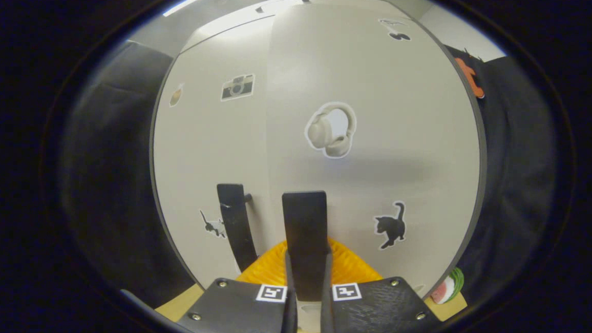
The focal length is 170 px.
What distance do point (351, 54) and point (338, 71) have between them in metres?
0.038

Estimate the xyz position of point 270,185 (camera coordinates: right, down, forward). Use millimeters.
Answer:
(-30, 24, 185)

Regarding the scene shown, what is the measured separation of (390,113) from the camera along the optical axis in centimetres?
14.7

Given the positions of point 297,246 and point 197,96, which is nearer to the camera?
point 297,246

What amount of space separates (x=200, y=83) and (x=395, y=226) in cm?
36.7

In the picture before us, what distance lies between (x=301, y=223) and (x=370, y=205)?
0.288ft

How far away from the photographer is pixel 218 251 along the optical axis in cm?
22.5

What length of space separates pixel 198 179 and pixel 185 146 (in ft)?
0.216

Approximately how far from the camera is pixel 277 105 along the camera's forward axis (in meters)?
0.177

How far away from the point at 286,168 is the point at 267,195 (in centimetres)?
4.5

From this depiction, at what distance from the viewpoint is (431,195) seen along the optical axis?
0.141 m

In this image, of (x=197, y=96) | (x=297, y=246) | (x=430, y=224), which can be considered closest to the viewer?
(x=297, y=246)

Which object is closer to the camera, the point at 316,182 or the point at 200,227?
the point at 316,182

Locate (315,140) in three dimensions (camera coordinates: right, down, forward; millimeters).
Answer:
(20, -31, 169)

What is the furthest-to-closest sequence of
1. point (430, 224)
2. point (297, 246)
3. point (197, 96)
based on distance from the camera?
point (197, 96), point (430, 224), point (297, 246)

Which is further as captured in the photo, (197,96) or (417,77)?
(197,96)

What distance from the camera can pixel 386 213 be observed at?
0.155 meters

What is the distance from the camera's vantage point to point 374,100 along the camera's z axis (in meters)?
0.151

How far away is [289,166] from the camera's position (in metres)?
0.177

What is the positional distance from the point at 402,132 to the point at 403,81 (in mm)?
77

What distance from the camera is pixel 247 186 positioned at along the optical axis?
19.5 cm

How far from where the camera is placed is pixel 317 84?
0.164m

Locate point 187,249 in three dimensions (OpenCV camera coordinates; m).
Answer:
(-0.238, 0.193, 0.249)
